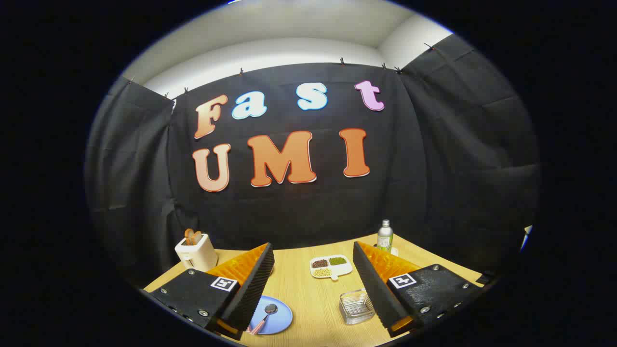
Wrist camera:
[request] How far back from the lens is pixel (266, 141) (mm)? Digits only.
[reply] 777
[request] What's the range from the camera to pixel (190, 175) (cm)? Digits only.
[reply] 75.4
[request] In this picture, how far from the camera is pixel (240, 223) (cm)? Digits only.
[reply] 78.6
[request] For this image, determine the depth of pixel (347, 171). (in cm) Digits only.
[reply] 82.7
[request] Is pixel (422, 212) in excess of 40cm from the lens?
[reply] Yes.
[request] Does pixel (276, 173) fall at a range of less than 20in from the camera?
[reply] No.
